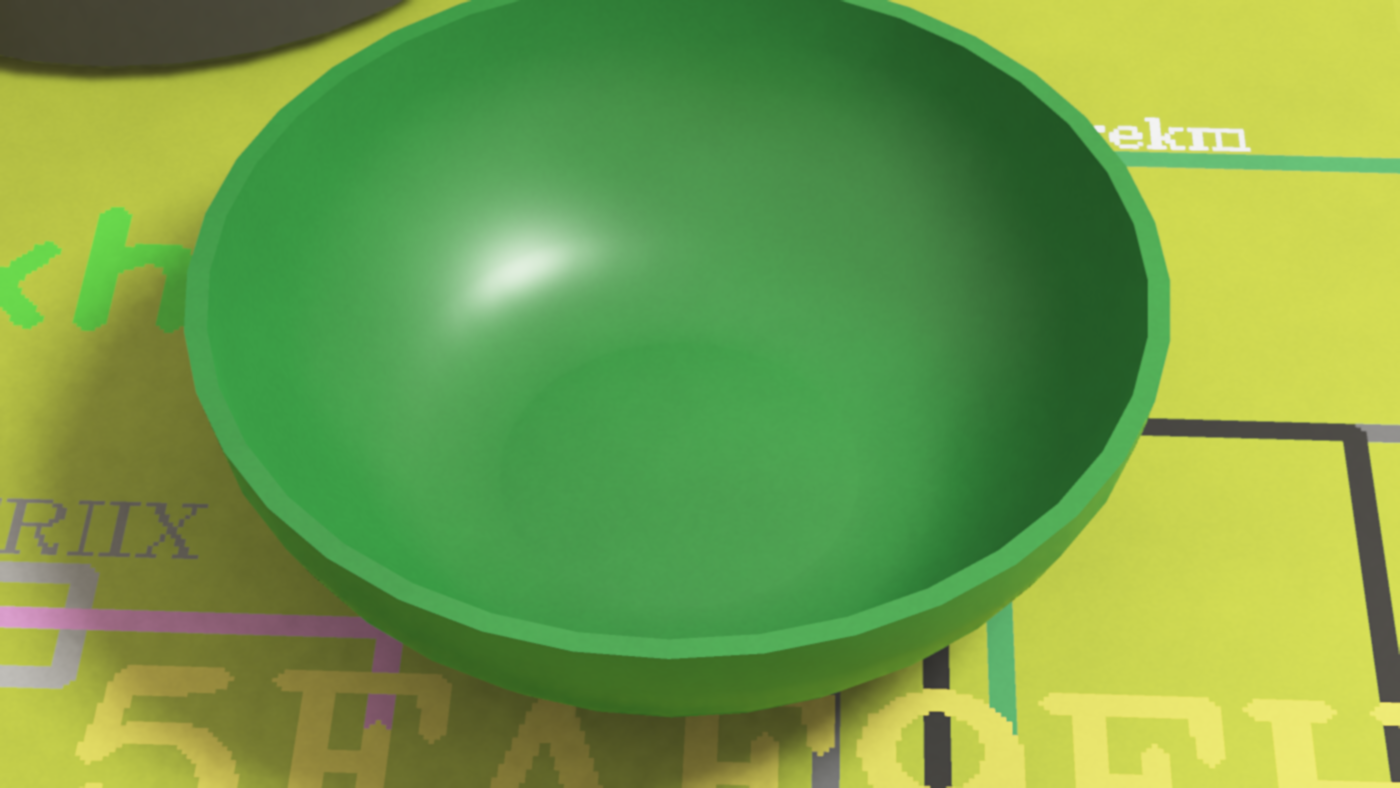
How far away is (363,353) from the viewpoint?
17.75 inches

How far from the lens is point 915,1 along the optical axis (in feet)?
1.73

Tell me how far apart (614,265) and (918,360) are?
4.9 cm

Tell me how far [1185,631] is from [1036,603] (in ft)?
0.07

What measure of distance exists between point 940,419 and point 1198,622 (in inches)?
1.88

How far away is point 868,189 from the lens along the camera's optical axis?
0.47 meters

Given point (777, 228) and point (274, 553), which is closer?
point (274, 553)

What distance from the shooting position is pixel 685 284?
1.550ft

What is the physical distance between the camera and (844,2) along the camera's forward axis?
460 millimetres

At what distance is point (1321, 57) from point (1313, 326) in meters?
0.06

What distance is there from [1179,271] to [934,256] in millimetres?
44

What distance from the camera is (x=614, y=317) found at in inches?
18.45

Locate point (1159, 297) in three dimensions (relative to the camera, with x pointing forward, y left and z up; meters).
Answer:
(0.417, -0.061, 0.013)

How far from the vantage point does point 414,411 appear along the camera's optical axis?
0.45 m

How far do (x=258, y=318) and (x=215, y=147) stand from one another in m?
0.07

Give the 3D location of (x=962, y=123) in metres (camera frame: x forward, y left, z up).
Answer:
(0.458, -0.038, 0.040)

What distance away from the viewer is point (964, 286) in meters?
0.46

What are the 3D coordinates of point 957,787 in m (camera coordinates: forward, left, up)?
(0.414, -0.034, -0.052)

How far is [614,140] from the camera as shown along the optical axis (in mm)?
473
